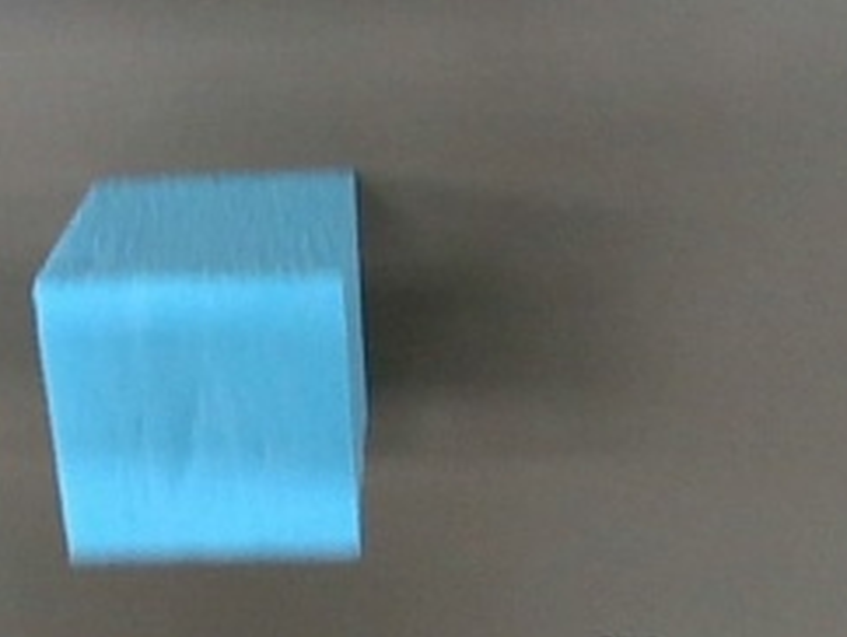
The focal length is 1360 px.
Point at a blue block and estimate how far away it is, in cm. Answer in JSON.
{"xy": [201, 369], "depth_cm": 26.3}
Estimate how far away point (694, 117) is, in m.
0.304
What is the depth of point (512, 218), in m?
0.316
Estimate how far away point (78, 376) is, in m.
0.265
